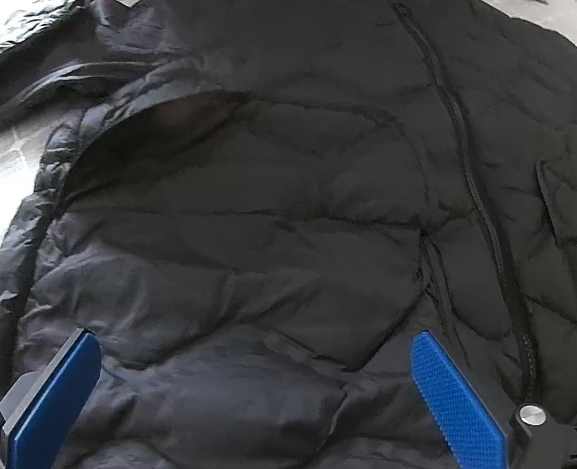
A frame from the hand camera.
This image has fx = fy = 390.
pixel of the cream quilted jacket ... not in frame
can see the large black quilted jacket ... true
